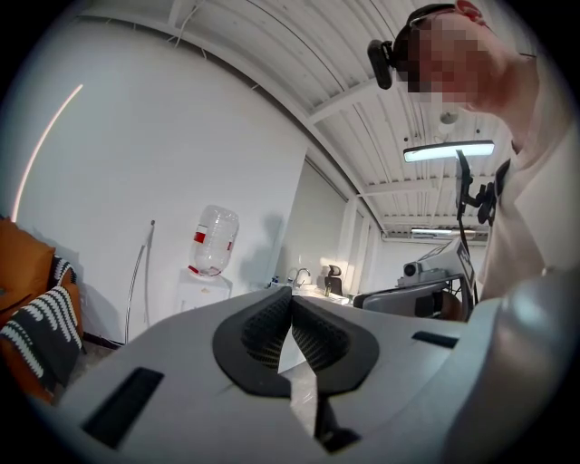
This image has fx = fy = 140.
Is the surface at (401, 236) further away from the camera than the surface at (212, 297)? Reply YES or NO. Answer: YES
Order the dispenser at (201, 293) and the surface at (354, 286) by distance to the camera: which is closest? Answer: dispenser at (201, 293)
What is the distance between the surface at (212, 297) and the dispenser at (201, 293), measured point to point? Give it in m. Number only. Answer: 0.07
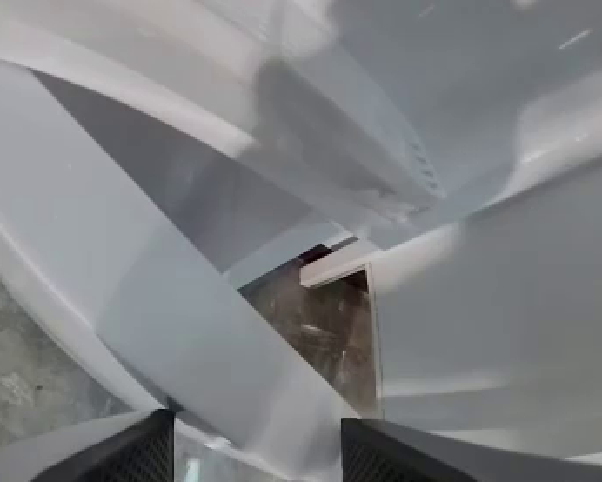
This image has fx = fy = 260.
Is the surface at (388, 200) further away from the camera than the surface at (416, 317)? Reply YES or NO. Answer: NO
Order the surface at (399, 310) and the surface at (484, 251) by distance to the camera: which is closest? Answer: surface at (484, 251)
What is the distance between the surface at (484, 251) and the surface at (261, 213), measured point to point? Give it in m. Number only. Answer: 0.41
